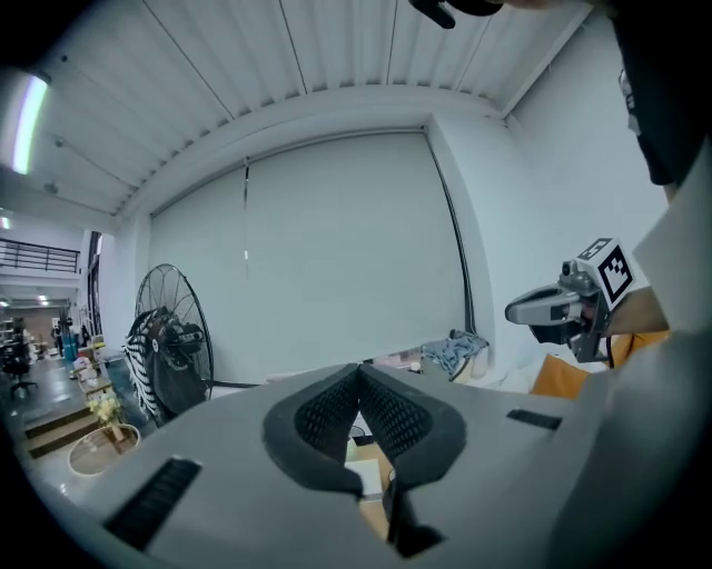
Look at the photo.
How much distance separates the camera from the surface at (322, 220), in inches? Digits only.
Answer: 44.6
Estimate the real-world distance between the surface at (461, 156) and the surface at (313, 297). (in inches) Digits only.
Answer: 60.6
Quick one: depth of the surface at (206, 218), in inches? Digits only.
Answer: 44.0
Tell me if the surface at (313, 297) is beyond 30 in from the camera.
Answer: yes
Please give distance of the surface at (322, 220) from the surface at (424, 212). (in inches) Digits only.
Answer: 29.9
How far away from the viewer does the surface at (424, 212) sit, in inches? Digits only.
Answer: 45.7
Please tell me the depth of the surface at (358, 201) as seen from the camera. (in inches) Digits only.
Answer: 44.9
